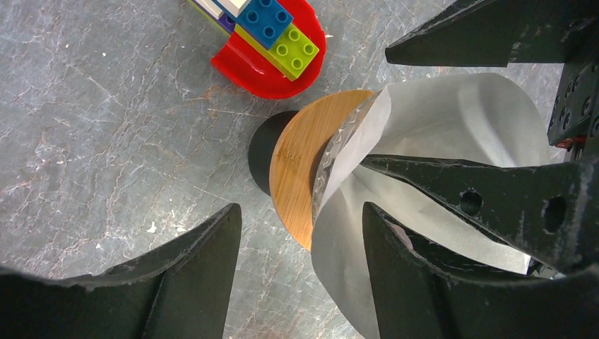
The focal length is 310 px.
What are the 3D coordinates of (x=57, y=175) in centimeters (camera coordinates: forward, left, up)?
(25.3, 20.7, -0.4)

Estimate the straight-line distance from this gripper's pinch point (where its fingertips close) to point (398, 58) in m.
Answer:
0.096

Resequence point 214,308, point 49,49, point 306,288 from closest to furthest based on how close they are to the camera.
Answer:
point 214,308 → point 49,49 → point 306,288

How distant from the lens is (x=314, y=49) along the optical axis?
0.838 feet

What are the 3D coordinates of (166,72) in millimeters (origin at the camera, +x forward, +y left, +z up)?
(268, 122, 86)

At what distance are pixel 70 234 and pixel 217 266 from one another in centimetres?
23.3

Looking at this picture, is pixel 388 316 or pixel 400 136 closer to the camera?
pixel 388 316

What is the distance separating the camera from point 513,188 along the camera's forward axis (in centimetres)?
7.9

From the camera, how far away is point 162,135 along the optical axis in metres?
0.273

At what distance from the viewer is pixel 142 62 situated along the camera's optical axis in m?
0.261

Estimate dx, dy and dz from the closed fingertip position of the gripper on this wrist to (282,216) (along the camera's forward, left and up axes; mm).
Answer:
(18, 10, -7)

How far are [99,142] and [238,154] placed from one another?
11.7cm

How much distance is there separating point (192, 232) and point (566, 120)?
147 millimetres

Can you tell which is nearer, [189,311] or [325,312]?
[189,311]

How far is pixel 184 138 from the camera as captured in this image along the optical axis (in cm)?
27.9

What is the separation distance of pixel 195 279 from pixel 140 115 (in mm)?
227

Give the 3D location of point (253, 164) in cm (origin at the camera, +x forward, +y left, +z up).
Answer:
(29.5, 4.9, 0.6)

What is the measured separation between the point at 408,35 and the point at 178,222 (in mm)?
247

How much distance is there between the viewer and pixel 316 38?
277 millimetres

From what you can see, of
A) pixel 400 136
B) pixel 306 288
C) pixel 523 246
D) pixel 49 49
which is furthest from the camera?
pixel 306 288

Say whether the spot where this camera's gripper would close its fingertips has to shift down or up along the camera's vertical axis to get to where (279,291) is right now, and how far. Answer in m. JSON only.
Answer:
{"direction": "down", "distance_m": 0.111}

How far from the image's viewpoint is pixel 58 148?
251 mm

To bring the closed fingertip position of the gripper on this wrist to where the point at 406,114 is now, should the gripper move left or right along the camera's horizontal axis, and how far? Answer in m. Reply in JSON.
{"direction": "right", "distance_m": 0.046}

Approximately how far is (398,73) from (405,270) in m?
0.295

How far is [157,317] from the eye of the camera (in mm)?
64

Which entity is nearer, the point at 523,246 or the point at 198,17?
the point at 523,246

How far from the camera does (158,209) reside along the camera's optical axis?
28.0 centimetres
